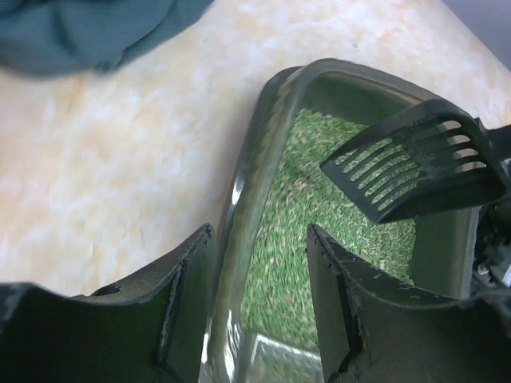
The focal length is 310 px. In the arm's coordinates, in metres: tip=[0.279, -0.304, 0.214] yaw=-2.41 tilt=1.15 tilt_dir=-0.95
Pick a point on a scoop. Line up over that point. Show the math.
Scoop: pixel (428, 159)
Going straight down, the gripper lands at: (227, 250)
Offset right in the image ≈ 0.143 m
Offset up in the image ≈ 0.066 m
Image right, in the arm's axes = (cos(yaw), sin(yaw)) = (cos(-2.41), sin(-2.41)) = (-0.744, -0.668)
Image up, in the arm's axes = (-sin(yaw), cos(yaw)) = (0.668, -0.744)
Move = offset right × image right + offset up × image up = 0.143 × (-0.744, -0.668) + 0.066 × (0.668, -0.744) = (-0.062, -0.145) m
Target = tip + move = (0.279, -0.304) + (-0.062, -0.145) = (0.217, -0.449) m
Length of the move = √((-0.062)² + (-0.145)²) = 0.158 m
Already lined up (within 0.02 m)? 0.158 ≥ 0.02, so no
